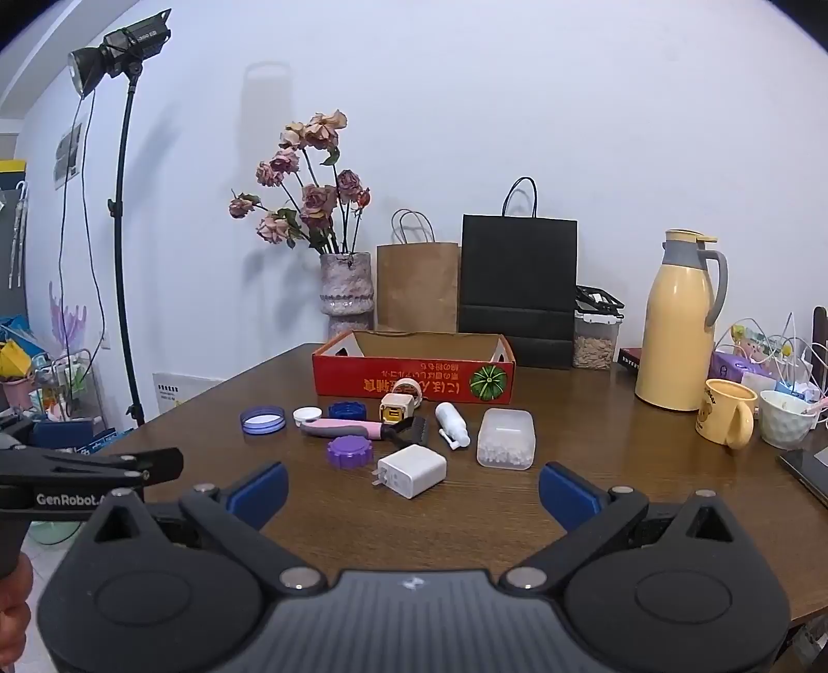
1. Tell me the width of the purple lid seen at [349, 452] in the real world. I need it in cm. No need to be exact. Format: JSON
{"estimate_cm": 5}
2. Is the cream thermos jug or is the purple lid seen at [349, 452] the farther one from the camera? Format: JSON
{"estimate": "cream thermos jug"}
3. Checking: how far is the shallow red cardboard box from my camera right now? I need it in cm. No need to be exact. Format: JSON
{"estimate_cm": 60}
